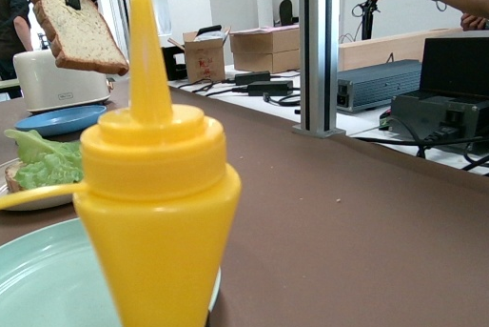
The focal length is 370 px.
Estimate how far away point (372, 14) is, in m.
1.218
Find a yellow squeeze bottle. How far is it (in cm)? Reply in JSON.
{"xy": [156, 209], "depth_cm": 7.9}
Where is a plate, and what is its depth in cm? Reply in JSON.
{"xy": [30, 304], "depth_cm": 25.9}
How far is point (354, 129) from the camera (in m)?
0.595
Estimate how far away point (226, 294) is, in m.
0.256
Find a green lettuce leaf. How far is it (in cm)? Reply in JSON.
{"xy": [52, 162], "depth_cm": 44.6}
